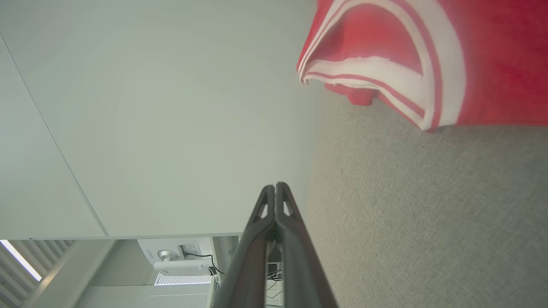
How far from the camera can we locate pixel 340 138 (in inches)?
12.14

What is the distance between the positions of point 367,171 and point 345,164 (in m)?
0.057

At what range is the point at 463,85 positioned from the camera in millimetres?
103

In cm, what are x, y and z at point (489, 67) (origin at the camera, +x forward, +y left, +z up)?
(9.6, -10.4, 4.1)

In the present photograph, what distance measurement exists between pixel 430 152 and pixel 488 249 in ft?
0.216

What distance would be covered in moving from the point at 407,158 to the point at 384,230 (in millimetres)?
79

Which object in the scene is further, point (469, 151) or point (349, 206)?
point (349, 206)

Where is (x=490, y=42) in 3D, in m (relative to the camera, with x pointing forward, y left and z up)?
(0.094, -0.103, 0.053)

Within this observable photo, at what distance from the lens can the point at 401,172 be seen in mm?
176

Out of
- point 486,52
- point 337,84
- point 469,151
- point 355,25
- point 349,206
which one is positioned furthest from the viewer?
point 349,206

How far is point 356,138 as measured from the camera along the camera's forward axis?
252mm

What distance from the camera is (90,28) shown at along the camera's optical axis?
0.450 metres

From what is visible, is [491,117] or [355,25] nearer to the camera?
[491,117]

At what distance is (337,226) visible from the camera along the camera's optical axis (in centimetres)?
32.9

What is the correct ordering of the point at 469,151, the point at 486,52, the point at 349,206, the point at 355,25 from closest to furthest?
1. the point at 486,52
2. the point at 469,151
3. the point at 355,25
4. the point at 349,206

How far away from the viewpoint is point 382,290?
0.692 feet

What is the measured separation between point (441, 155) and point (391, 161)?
0.168 feet

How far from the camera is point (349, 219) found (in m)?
0.283

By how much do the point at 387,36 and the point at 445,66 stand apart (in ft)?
0.137

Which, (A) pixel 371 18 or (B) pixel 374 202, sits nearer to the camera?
(A) pixel 371 18

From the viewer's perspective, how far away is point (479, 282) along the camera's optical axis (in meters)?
0.117

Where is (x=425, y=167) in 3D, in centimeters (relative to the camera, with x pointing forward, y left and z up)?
(15.2, -11.1, -1.1)

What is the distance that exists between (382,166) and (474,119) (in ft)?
0.341
